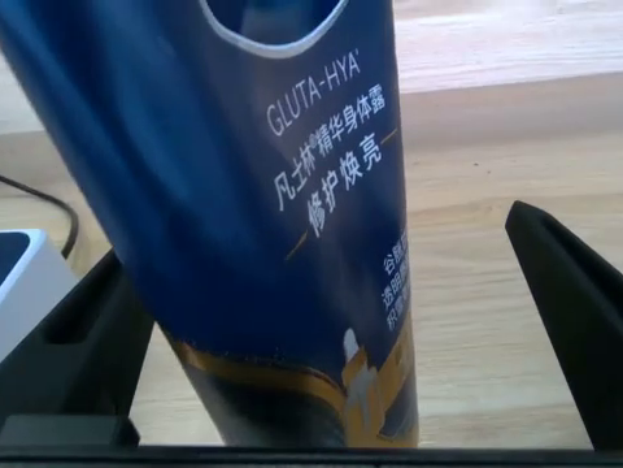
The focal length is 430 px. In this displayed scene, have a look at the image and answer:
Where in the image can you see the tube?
(278, 194)

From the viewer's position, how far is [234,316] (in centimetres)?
6.1

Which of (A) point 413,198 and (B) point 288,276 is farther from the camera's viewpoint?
(A) point 413,198

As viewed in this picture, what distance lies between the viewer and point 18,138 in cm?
48.9

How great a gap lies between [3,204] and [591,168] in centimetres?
47.2

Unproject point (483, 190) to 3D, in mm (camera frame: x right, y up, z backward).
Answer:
(123, 31, -304)

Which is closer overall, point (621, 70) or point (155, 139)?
point (155, 139)

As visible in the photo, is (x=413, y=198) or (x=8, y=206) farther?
(x=8, y=206)

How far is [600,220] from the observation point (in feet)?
0.865

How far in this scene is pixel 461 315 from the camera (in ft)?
0.703

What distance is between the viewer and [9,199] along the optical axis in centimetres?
37.4

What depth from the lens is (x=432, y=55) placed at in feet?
1.480

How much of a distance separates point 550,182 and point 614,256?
83mm

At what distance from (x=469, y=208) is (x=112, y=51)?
0.908ft

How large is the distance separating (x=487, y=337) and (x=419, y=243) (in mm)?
77

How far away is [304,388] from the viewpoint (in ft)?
0.240

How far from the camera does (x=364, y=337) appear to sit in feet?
0.273

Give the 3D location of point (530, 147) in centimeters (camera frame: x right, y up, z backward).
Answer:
(17.9, 7.1, -34.8)
